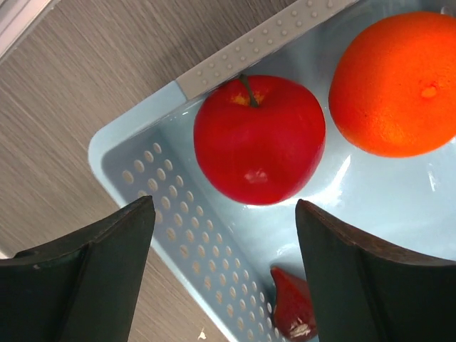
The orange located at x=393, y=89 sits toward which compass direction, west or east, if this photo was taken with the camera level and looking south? west
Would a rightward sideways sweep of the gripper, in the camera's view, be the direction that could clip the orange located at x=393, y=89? yes
